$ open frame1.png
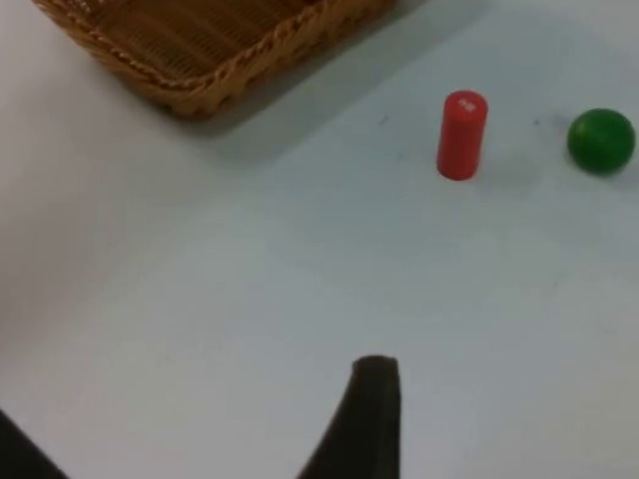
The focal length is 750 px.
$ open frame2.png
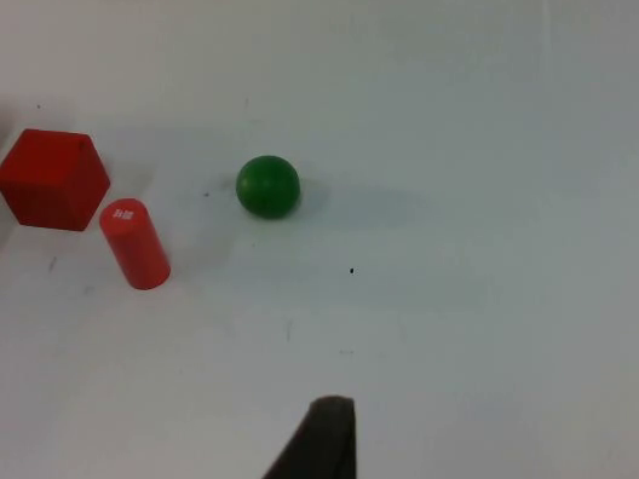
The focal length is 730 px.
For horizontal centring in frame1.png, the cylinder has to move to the left.
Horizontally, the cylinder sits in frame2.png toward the left.
